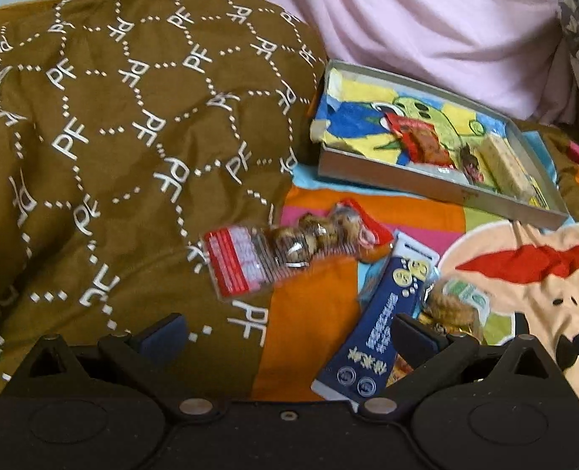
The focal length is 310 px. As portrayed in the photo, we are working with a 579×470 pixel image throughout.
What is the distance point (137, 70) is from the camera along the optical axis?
0.252 m

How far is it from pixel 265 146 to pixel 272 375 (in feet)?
0.673

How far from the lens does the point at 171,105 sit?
0.858 feet

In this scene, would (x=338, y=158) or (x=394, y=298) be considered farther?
(x=338, y=158)

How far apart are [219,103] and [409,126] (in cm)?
25.5

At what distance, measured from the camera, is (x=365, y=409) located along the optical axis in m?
0.058

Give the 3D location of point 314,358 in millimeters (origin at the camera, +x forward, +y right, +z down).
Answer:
(189, 16, 78)

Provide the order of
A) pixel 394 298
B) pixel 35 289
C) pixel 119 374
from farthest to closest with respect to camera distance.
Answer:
pixel 394 298, pixel 35 289, pixel 119 374

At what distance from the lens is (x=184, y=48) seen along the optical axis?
0.278 meters

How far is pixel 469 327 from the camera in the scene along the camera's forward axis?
0.712ft

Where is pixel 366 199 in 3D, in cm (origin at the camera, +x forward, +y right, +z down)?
(31.0, 7.8, -3.6)

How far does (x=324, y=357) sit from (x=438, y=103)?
1.501 feet

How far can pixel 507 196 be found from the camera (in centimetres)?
32.2

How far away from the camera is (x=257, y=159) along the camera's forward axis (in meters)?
0.286

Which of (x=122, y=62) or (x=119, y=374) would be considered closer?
(x=119, y=374)

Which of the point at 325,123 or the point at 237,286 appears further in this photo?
the point at 325,123

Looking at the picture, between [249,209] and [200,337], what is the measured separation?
11.8 centimetres

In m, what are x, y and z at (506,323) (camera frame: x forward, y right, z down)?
(0.244, 0.211, 0.084)

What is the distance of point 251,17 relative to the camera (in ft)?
1.034

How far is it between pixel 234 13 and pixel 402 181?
0.284 metres

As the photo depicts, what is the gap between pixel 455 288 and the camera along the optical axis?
236mm

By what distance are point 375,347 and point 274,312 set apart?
0.072 metres

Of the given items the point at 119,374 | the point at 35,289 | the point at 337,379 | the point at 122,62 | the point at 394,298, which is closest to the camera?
the point at 119,374
